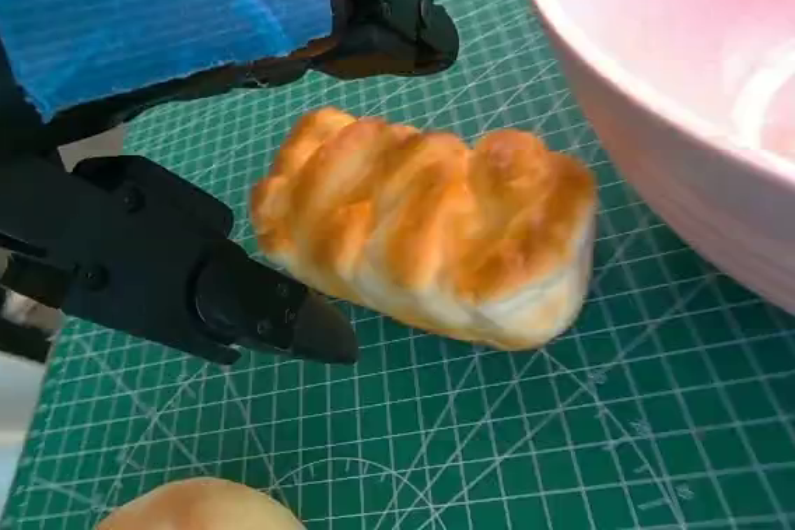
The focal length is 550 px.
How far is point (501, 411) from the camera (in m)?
0.15
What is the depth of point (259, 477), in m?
0.16
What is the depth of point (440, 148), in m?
0.16
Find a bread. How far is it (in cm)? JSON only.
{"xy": [451, 237], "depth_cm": 14.3}
